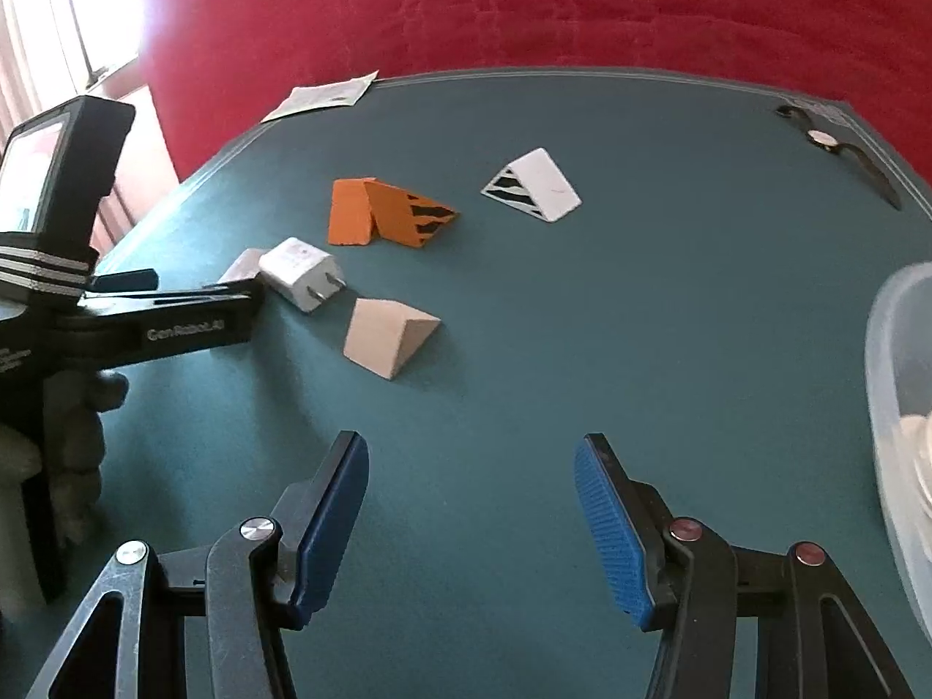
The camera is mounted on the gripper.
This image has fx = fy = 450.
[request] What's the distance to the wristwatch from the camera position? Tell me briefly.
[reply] From the lens, the wristwatch is about 28.3 centimeters away.
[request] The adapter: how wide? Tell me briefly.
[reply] The breadth of the adapter is about 3.0 centimeters.
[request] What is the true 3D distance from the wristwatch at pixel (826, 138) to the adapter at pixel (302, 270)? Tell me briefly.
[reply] Straight-line distance, the wristwatch to the adapter: 42.8 centimeters.
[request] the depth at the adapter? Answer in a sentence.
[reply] The range from the camera to the adapter is 21.1 centimeters.
